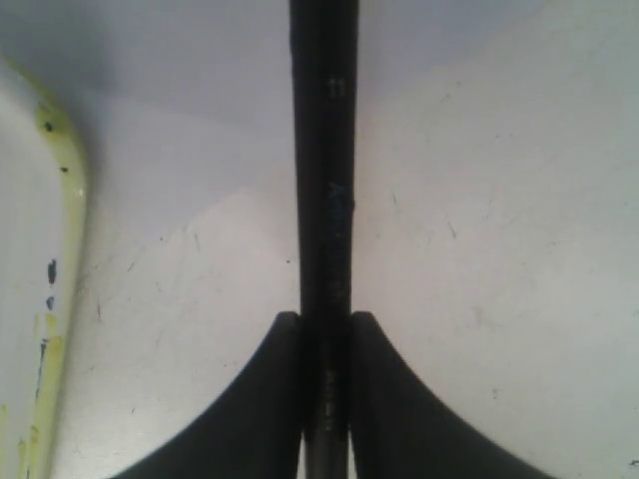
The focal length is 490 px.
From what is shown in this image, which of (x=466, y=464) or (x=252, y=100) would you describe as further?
(x=252, y=100)

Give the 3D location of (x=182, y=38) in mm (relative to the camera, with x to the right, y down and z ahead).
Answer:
(-31, -41, 114)

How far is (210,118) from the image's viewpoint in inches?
4.81

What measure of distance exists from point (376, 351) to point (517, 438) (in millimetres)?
126

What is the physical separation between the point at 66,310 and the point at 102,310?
0.014 meters

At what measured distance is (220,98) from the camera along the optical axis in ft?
0.395

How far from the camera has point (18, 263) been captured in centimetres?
13.4

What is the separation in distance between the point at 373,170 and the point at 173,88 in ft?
0.180

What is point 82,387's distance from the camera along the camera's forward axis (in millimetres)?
162

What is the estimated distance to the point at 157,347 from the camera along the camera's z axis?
0.512 ft

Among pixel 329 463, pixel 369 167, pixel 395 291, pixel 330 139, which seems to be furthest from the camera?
pixel 395 291

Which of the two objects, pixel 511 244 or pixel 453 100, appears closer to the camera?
pixel 453 100

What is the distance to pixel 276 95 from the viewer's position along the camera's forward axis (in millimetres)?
121

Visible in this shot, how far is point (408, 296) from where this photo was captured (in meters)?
0.153

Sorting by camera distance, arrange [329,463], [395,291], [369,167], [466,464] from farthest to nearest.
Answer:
[395,291] → [369,167] → [329,463] → [466,464]

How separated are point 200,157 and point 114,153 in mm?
21

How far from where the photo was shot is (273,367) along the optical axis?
0.090 metres

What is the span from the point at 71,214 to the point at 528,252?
127mm

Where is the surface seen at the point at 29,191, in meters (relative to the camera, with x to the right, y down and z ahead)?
(-0.071, -0.006, 0.123)

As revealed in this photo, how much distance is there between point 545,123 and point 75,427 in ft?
0.582

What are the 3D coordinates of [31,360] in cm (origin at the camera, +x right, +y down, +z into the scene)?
(-8.5, 4.2, 14.7)

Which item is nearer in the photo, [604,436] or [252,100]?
[252,100]

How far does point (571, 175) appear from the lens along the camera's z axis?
5.39 inches
